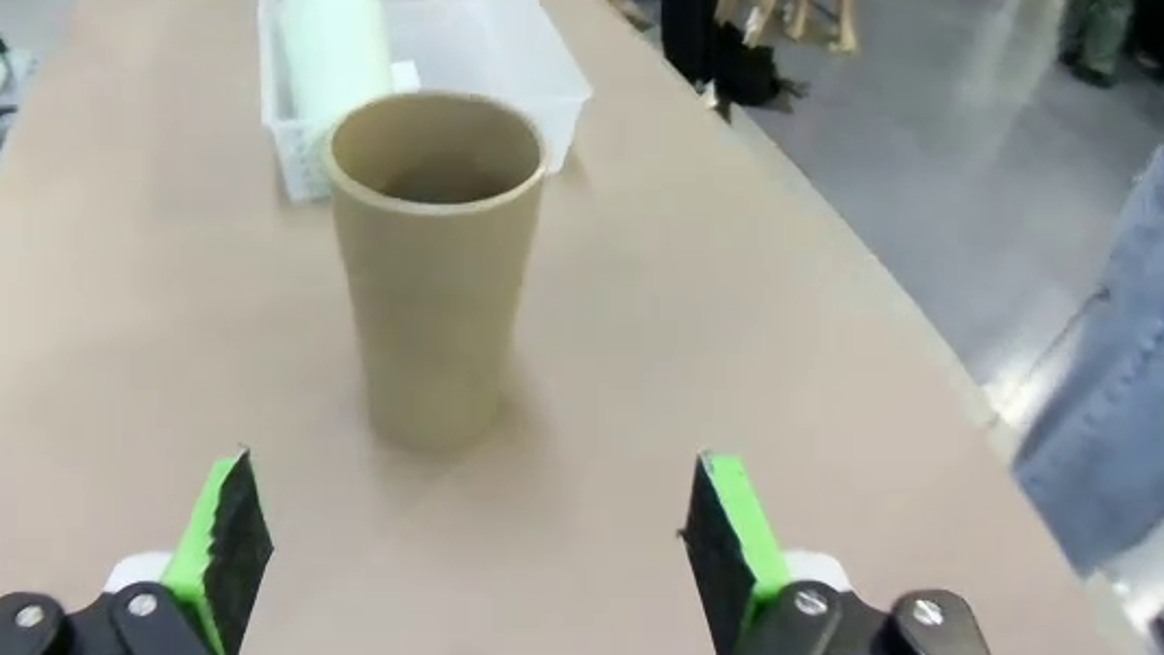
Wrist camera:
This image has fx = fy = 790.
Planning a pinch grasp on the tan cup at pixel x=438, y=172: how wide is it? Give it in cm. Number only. 6.9
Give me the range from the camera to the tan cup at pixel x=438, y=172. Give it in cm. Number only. 35.2
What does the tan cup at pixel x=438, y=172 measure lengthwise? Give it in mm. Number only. 168
